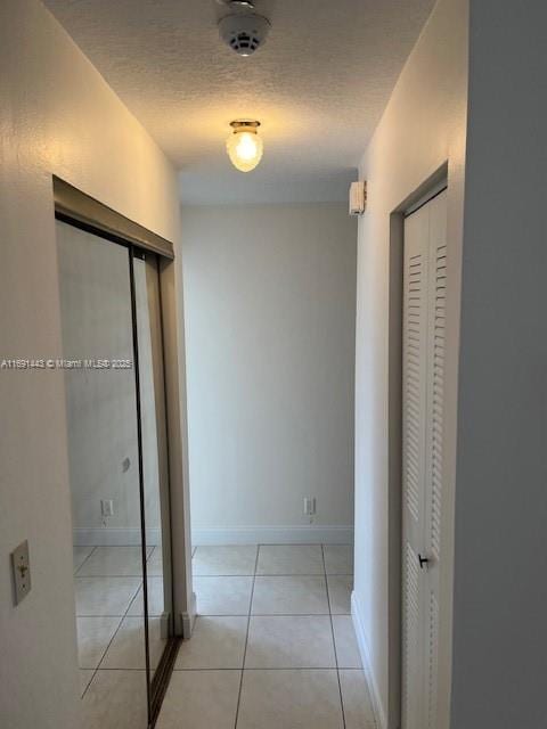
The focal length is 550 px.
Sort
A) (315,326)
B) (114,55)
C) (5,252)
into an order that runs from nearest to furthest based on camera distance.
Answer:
(5,252) < (114,55) < (315,326)

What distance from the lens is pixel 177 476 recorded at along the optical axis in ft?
9.21

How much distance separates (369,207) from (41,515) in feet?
6.23

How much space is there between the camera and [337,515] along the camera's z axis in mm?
4039

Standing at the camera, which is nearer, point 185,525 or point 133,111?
point 133,111

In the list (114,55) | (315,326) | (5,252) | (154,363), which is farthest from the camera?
(315,326)

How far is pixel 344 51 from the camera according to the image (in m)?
1.51

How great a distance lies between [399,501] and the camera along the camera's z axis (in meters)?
2.08

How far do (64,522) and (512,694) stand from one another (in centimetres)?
110

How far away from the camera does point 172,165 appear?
273 cm

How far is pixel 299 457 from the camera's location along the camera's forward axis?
399 cm

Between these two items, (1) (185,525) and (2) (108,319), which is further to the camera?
(1) (185,525)

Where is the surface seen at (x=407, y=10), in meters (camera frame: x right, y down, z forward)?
(0.32, -0.84, 1.31)

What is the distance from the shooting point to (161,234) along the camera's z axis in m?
2.48

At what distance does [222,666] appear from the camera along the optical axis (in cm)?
272

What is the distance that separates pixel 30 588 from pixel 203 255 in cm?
296

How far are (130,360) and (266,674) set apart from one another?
166 cm

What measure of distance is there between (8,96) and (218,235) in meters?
2.79

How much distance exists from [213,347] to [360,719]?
2.41 m

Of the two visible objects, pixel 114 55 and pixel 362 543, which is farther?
pixel 362 543

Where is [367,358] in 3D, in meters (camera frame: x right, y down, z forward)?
(0.44, -0.03, 2.60)

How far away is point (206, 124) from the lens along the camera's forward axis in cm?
213

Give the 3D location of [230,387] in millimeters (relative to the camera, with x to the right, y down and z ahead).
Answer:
(-306, 167, 3953)
